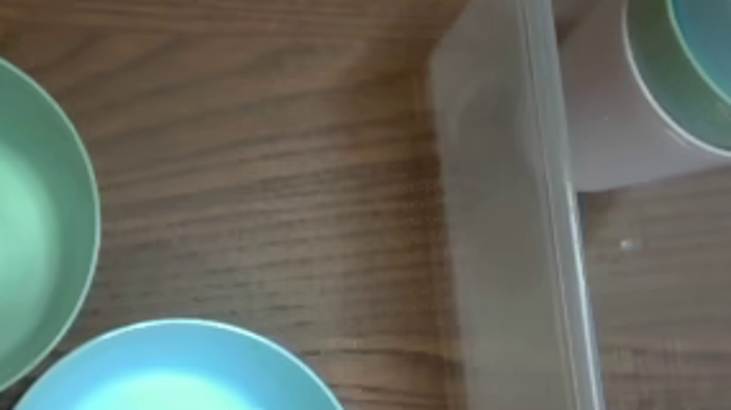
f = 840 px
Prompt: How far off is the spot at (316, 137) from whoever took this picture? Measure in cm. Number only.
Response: 33.4

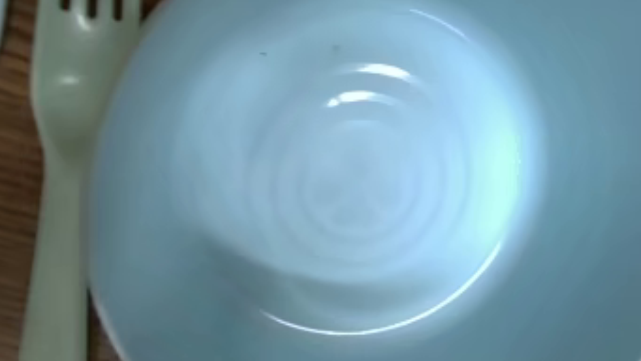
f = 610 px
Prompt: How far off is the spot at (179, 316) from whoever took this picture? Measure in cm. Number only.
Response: 12.9

